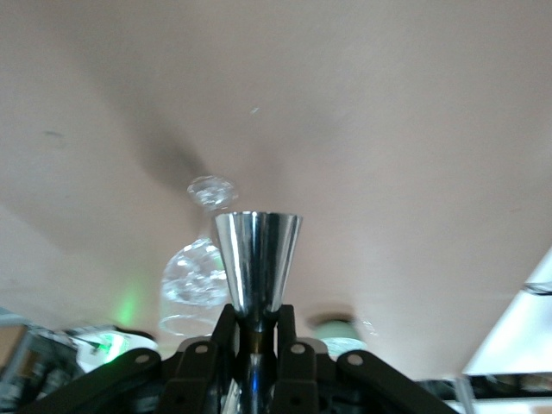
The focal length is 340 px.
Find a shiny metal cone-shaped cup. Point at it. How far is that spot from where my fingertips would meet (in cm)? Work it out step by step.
Where the fingertips would meet: pixel (257, 337), depth ≈ 16.4 cm
Shiny metal cone-shaped cup: pixel (257, 241), depth ≈ 13.2 cm
Ahead = object depth − fingertip depth = 13.2 − 16.4 = -3.2 cm
Right of the fingertips ≈ 0.2 cm
Down from the fingertips ≈ -5.0 cm
Distance = √(ahead² + right² + down²) = √((-3.2)² + 0.2² + (-5.0)²) = 5.9 cm
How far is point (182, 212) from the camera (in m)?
0.52
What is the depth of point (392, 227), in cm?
54.5
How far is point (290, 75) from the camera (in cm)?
34.3
